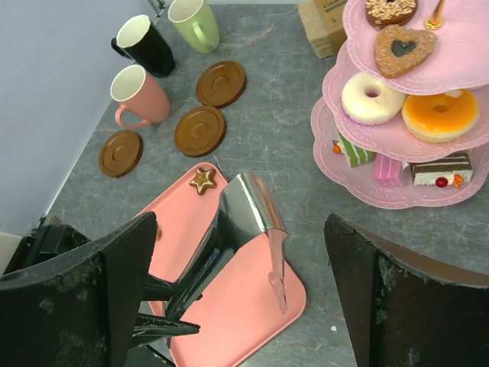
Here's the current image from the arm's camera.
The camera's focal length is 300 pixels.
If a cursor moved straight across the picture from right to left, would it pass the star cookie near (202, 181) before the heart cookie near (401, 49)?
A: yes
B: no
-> B
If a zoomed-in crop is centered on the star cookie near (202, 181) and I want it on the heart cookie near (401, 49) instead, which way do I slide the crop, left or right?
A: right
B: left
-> A
